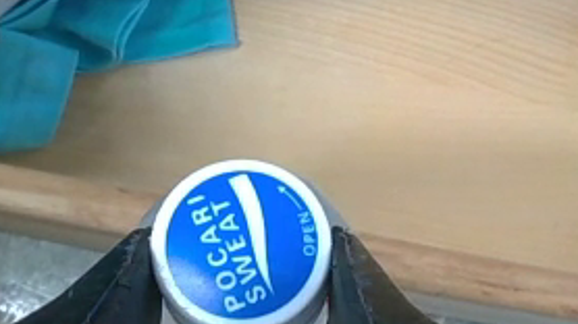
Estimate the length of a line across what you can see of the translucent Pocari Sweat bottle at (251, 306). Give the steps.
Physical span ≈ 2.5 cm
Edges: (165, 306), (325, 306)
Span in pixels = 325 − 165 = 160 px
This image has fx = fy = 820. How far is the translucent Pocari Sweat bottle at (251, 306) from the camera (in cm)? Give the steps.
Depth = focal length × physical span / span in pixels = 820 × 2.5 / 160 = 12.8 cm
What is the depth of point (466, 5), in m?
0.37
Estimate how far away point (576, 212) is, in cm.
34.5
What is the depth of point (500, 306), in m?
0.29
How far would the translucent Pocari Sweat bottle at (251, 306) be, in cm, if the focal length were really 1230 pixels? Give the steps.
Depth = focal length × physical span / span in pixels = 1230 × 2.5 / 160 = 19.2 cm
